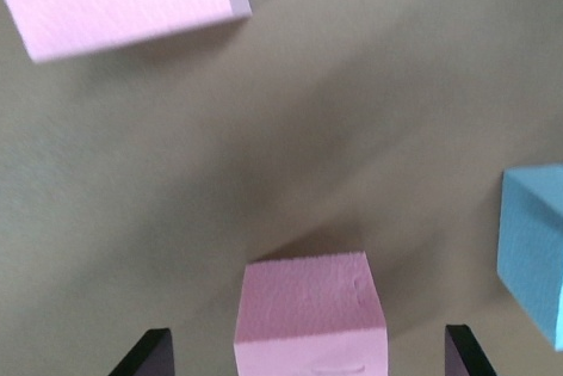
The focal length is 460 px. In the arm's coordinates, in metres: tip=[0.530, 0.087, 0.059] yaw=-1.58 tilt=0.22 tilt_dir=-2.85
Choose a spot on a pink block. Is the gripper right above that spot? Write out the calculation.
Pink block: pixel (311, 337)
Where the gripper would land: (307, 246)
Error right in the picture ≈ 0.000 m
Error up in the picture ≈ -0.008 m
Picture right, in the arm's axes = (cos(yaw), sin(yaw)) = (cos(-1.58), sin(-1.58)) = (-0.009, -1.000)
Picture up, in the arm's axes = (-sin(yaw), cos(yaw)) = (1.000, -0.009)
Move = error right × picture right + error up × picture up = 0.000 × (-0.009, -1.000) + (-0.008) × (1.000, -0.009) = (-0.008, 0.000) m
Goal = tip + move = (0.530, 0.087) + (-0.008, 0.000) = (0.522, 0.087) m
Length of the move = √((-0.008)² + 0.000²) = 0.008 m
Lined up (within 0.02 m)? 0.008 < 0.02, so yes
